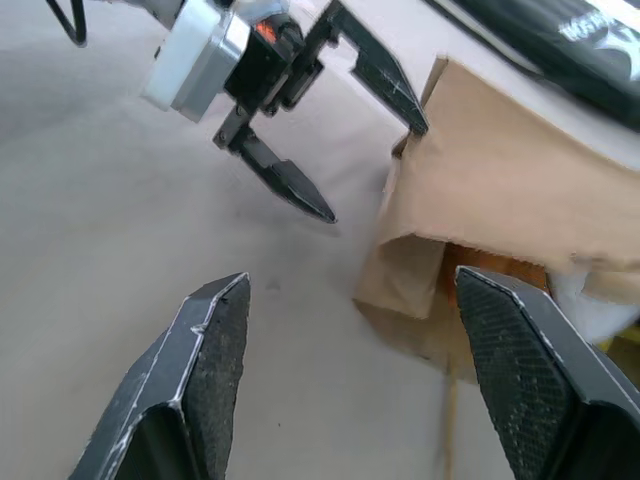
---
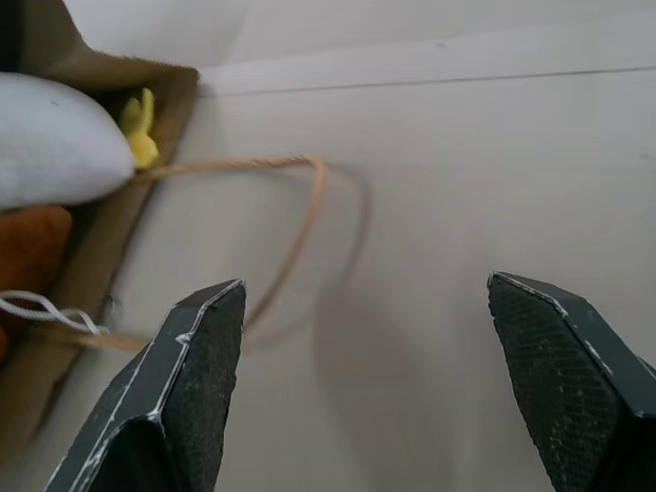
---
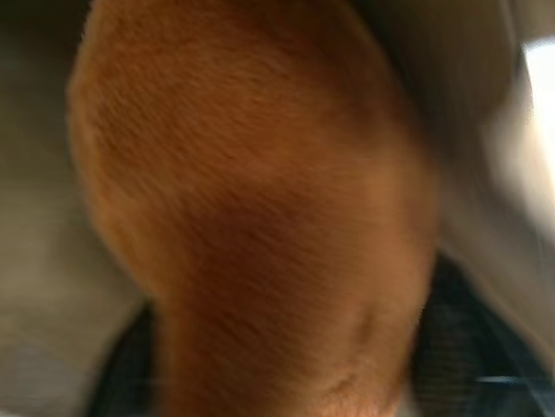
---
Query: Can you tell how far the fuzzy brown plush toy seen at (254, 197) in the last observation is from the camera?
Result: I'd say 2.2 inches.
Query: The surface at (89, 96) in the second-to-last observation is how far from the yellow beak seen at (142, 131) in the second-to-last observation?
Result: Roughly 1.4 inches in a straight line.
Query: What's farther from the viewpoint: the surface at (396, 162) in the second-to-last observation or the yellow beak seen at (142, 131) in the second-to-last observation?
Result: The yellow beak seen at (142, 131) in the second-to-last observation is more distant.
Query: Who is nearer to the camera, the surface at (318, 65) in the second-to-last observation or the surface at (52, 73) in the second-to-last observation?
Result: Closer: the surface at (52, 73) in the second-to-last observation
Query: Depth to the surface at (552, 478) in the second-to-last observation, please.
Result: Approximately 2.8 inches.
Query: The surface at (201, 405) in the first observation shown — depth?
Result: Close to 2.6 inches.
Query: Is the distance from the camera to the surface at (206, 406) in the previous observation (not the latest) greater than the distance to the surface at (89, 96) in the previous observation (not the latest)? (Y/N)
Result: N
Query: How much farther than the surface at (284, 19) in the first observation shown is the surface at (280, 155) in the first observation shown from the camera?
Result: The surface at (280, 155) in the first observation shown sits 2.4 inches further back.
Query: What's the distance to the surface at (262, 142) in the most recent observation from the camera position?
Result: Maybe 2.2 inches.
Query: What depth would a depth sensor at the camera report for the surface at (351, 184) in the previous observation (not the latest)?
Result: It's about 5.8 inches away.
